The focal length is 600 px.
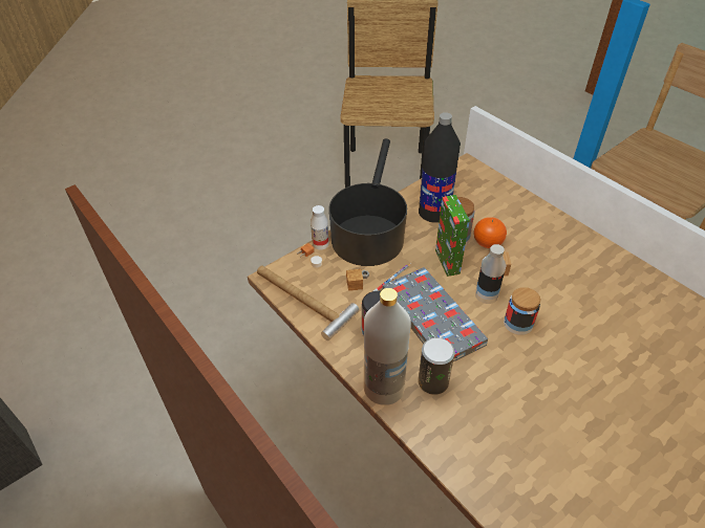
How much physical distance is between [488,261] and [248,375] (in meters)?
1.335

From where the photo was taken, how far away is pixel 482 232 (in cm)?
155.6

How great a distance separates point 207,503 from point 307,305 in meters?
1.024

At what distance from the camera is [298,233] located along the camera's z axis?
2.978 meters

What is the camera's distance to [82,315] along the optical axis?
103.51 inches

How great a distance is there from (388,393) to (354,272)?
35.4 centimetres

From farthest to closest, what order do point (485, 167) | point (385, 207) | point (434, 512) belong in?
point (434, 512) > point (485, 167) > point (385, 207)

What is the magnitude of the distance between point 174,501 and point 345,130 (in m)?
1.774

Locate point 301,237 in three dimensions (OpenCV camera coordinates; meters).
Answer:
(-0.251, -0.132, 2.958)

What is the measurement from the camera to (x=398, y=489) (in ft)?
6.871

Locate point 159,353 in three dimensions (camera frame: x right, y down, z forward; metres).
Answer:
(-0.359, 0.167, 1.107)

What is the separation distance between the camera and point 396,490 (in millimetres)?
2092

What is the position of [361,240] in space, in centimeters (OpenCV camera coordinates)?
(2.2, -5.8, 149.2)

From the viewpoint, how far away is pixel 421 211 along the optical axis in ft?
5.491

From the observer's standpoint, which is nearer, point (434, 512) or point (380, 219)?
point (380, 219)

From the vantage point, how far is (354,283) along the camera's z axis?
4.877 feet

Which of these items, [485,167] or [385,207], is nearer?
[385,207]

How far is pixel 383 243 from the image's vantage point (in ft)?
4.952

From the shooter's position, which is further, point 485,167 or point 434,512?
point 434,512

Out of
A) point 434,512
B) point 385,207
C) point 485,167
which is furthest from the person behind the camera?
point 434,512

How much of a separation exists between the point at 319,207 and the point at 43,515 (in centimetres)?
149.6

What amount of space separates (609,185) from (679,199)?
1.081 meters

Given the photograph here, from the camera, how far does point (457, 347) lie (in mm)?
1353
